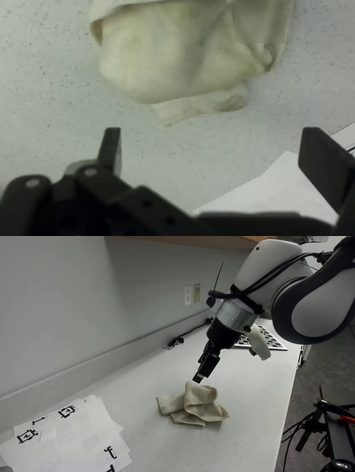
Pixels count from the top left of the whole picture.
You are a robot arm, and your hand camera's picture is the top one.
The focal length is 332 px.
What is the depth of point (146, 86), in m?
0.239
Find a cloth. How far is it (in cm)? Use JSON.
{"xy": [170, 50], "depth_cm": 22.0}
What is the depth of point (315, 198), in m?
0.454
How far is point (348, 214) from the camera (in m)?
0.087
